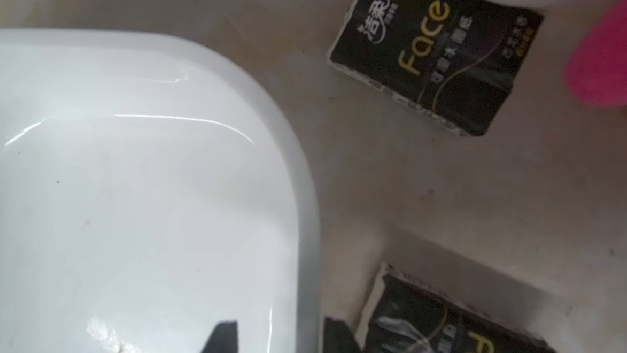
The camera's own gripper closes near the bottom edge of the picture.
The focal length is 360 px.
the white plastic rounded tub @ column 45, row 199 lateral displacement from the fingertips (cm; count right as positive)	-9.9
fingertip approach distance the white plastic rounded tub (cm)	6.9
